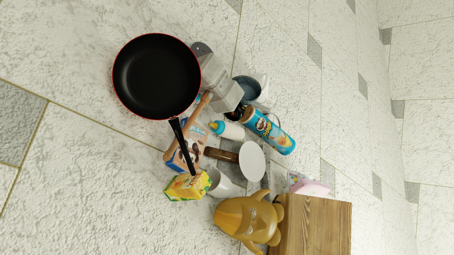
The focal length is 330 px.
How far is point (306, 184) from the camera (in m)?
1.18
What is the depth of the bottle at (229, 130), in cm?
102.2
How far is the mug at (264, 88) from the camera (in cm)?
116.8
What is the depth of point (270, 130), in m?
1.11
